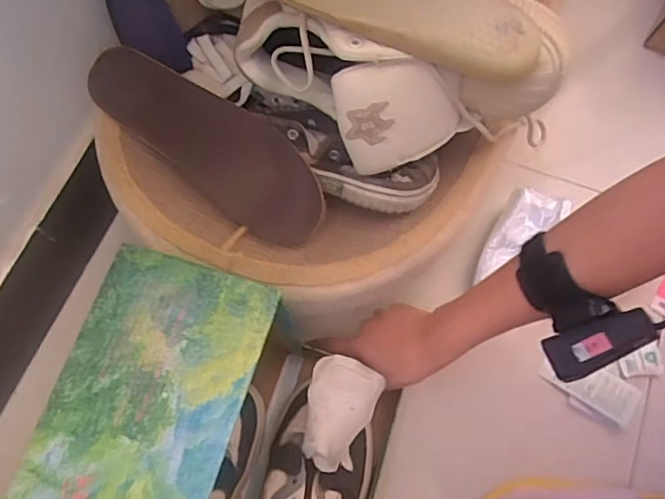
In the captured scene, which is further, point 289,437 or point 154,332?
point 289,437

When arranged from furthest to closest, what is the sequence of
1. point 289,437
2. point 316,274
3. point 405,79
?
point 289,437
point 316,274
point 405,79

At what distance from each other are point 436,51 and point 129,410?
299 mm

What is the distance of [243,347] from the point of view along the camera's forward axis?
0.343 m

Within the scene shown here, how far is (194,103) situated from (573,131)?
0.549 meters

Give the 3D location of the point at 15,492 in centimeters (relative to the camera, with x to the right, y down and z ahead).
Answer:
(-18.5, 14.2, 31.5)

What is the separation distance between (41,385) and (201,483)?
1.124 feet

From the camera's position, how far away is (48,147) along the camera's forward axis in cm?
48.7

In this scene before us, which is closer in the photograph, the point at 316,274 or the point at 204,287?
the point at 204,287

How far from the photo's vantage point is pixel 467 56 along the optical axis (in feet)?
1.200

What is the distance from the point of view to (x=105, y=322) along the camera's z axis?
35.2 cm

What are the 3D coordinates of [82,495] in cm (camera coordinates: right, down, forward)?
(-14.6, 14.3, 31.5)

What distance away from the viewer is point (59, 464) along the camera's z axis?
321 millimetres

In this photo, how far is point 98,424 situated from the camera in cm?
32.9

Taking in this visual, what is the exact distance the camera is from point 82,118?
0.502 metres

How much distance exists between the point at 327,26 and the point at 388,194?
13.4 cm

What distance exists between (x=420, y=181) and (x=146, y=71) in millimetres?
246

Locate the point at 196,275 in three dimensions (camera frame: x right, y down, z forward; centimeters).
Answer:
(-9.0, 1.7, 36.1)

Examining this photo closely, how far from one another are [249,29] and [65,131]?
0.210 metres

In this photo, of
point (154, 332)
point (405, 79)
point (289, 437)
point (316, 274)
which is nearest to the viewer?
point (154, 332)

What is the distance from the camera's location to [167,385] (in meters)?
0.336

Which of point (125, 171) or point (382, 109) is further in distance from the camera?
point (125, 171)

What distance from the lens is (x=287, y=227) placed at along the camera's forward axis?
444 mm
